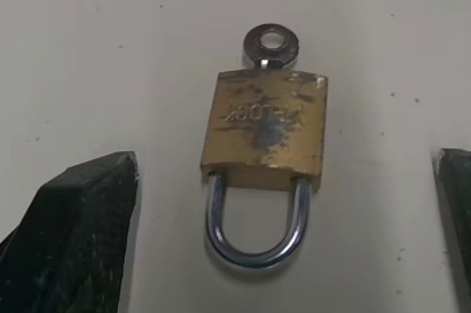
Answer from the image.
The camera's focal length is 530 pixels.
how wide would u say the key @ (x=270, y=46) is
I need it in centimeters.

roughly 1.2 centimeters

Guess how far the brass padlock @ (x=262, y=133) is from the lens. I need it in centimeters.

roughly 10.0 centimeters

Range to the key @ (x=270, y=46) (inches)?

roughly 4.6 inches

